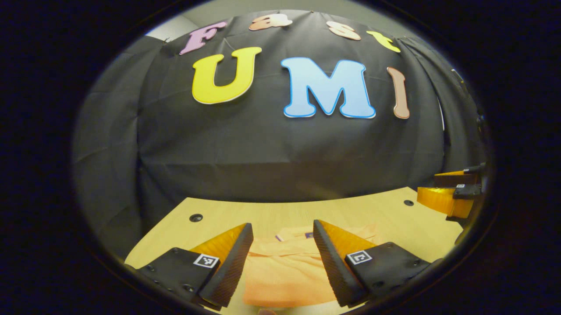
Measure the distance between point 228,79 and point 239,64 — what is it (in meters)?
0.092

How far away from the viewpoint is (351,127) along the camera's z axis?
0.468m

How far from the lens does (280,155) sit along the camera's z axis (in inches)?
20.41

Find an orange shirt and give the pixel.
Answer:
[280,271]

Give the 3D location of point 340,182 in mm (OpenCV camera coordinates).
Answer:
(245, 101, 531)

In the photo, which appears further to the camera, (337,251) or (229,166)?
(229,166)

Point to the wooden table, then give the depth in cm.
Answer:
(271, 214), 47.4 cm

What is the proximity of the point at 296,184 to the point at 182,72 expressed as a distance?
0.899 metres

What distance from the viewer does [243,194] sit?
574 mm

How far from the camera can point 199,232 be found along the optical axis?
354 mm

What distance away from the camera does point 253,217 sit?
1.507ft

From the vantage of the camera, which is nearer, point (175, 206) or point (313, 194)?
point (313, 194)

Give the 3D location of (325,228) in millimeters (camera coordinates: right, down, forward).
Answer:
(44, 75, 116)

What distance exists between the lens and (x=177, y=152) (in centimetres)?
55.0

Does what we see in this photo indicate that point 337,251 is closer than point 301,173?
Yes

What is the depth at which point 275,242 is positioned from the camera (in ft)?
1.087

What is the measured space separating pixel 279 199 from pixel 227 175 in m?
0.246

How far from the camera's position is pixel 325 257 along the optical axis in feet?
0.268

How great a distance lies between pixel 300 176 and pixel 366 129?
0.340 m
